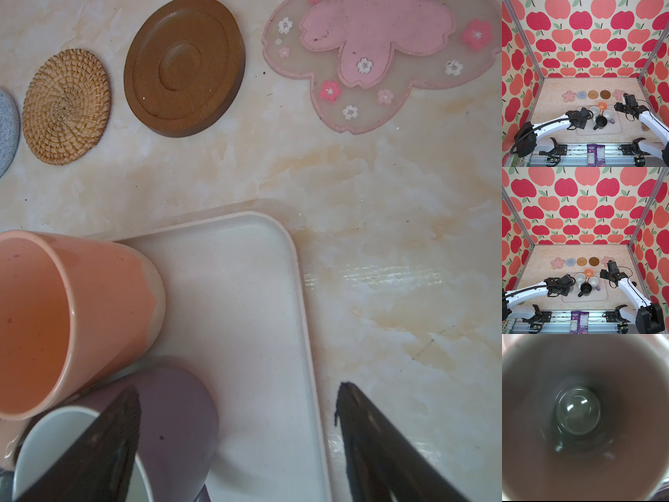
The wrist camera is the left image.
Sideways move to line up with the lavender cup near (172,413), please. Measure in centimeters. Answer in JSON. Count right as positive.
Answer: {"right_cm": -3.7}
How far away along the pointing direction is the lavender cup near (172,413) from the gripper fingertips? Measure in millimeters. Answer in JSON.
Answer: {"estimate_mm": 40}
